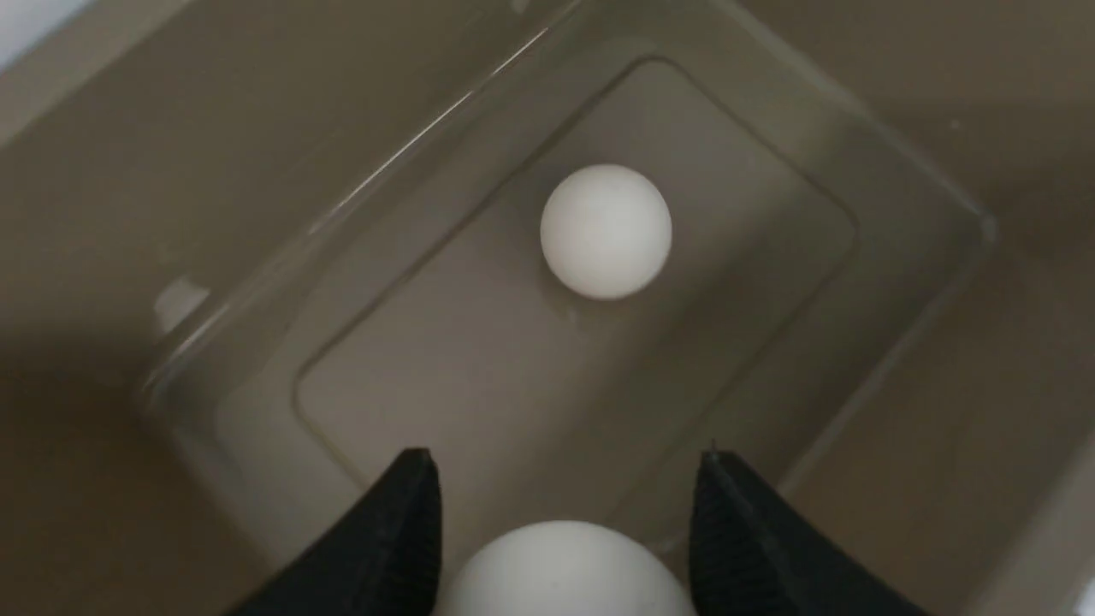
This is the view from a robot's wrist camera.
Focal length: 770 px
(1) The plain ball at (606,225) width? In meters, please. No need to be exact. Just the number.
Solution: 0.04
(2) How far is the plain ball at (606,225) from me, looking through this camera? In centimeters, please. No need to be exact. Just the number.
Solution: 24
